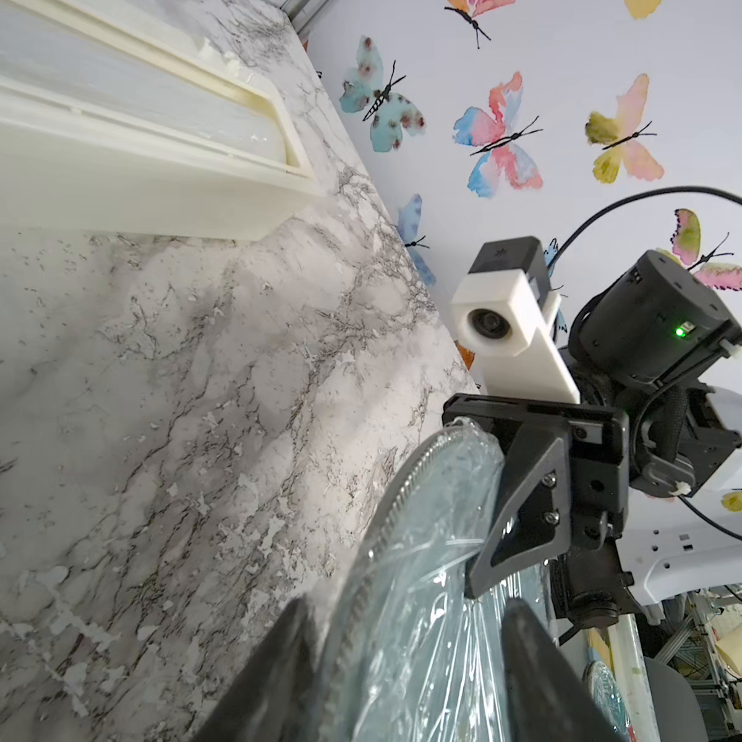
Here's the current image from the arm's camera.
- the wrinkled plastic wrap seen at (410,562) relative to gripper: right by 0.002 metres, up by 0.001 metres and forward by 0.012 metres
